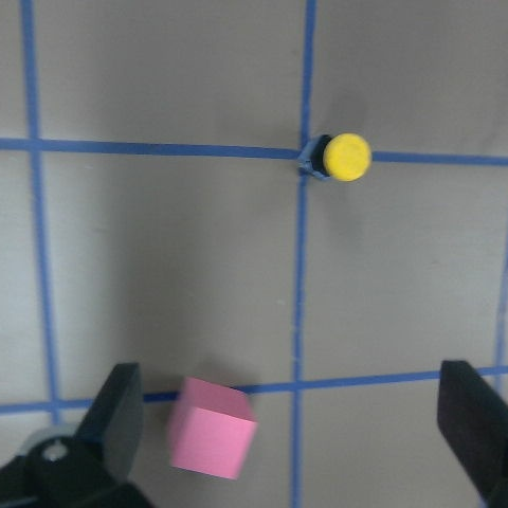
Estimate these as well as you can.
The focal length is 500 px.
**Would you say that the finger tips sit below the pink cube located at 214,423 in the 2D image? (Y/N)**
N.

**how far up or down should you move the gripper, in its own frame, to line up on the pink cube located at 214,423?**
Go 16.6 cm down.

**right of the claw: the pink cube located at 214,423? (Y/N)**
N.

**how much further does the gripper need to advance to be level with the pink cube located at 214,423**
That'd be 24.6 cm.

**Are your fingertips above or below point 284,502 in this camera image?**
The fingertips appear above point 284,502 in the camera image.

